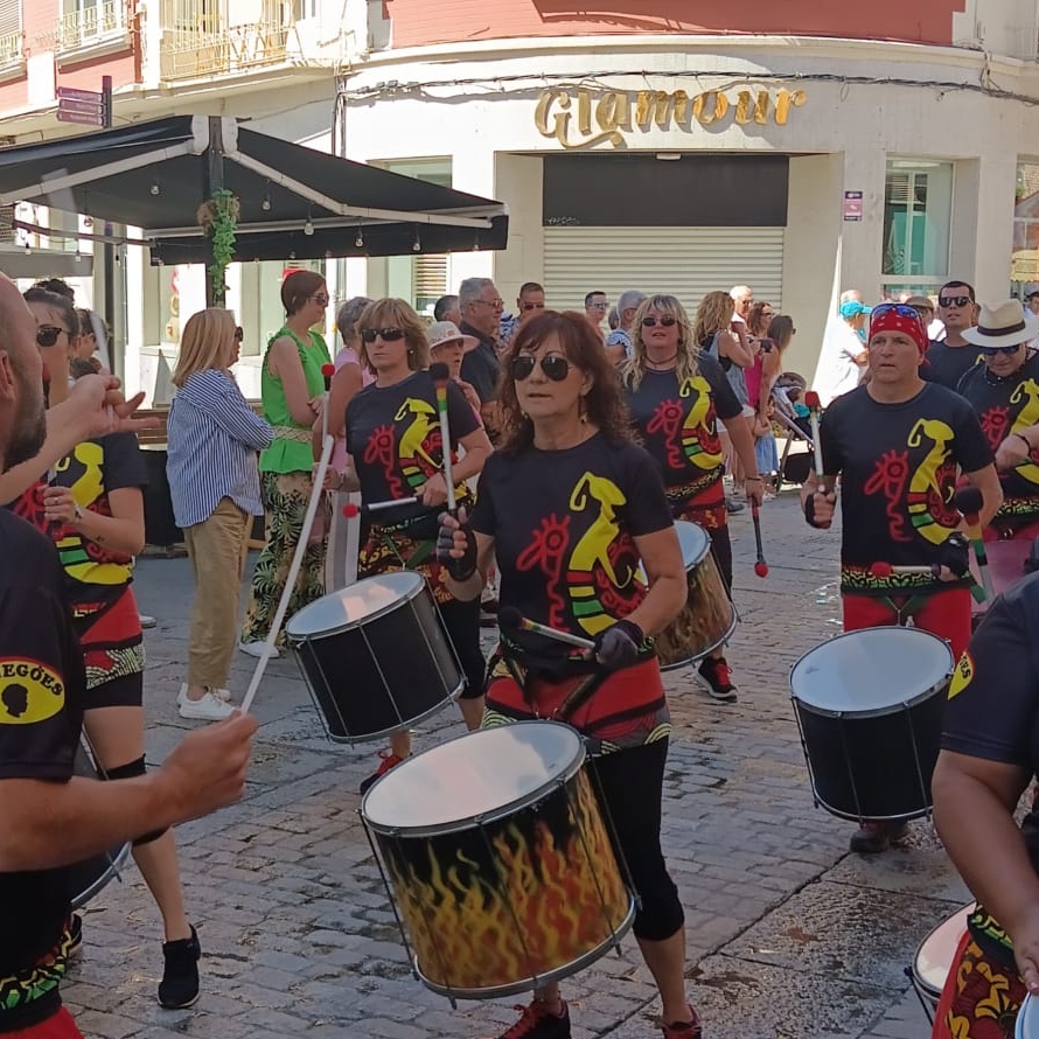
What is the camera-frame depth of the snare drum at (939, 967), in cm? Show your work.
Edge pixels: (968, 906), (926, 1013)
Actual span across the line of sight ≈ 21.1 cm
Span in pixels = √((968 − 926)² + (1013 − 906)²) = 115 px
Focal length ≈ 1850 px
Depth = focal length × actual span / span in pixels = 1850 × 21.1 / 115 = 339.4 cm
